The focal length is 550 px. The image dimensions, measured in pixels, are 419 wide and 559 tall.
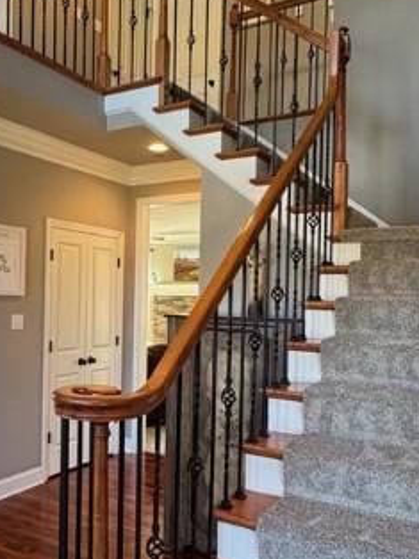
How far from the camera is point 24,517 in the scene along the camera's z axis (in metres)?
3.62

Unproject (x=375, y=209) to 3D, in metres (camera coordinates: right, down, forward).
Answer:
(1.17, -0.49, 4.24)

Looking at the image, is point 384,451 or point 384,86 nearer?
point 384,451

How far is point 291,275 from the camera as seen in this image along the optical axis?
3.15m

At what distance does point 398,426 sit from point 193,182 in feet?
12.0

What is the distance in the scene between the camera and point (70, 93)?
12.4 feet

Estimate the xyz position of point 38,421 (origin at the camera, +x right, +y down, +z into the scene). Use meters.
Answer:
(-1.42, 1.17, 4.33)

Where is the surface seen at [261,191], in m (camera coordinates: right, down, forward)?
(0.30, -0.55, 3.65)

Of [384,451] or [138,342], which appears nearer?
[384,451]

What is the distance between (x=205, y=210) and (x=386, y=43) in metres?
1.75

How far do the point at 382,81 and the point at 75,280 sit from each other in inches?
114

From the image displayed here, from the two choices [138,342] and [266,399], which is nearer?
[266,399]

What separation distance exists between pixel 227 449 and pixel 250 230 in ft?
2.56

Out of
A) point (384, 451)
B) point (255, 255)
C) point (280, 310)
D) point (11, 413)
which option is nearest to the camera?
point (384, 451)

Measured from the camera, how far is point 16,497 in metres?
3.98

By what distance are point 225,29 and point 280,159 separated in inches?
58.9

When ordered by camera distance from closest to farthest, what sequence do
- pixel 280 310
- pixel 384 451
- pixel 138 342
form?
pixel 384 451 < pixel 280 310 < pixel 138 342

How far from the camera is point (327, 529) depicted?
5.67 ft

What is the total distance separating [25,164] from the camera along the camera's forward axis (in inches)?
167

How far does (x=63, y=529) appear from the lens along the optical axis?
52.1 inches

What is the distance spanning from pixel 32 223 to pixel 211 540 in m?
3.25

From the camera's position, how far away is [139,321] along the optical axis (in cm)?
559

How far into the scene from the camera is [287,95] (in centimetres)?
563
